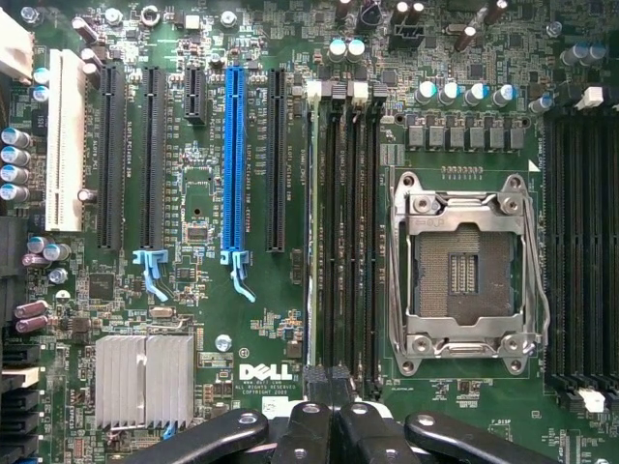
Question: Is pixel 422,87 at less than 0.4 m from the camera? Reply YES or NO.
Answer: YES

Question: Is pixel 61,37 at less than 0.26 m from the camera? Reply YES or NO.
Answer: YES

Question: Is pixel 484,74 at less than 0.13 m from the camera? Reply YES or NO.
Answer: NO

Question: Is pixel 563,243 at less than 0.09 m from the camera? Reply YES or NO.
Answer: NO

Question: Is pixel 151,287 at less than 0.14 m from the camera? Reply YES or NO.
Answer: NO

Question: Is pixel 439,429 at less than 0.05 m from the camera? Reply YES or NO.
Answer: NO

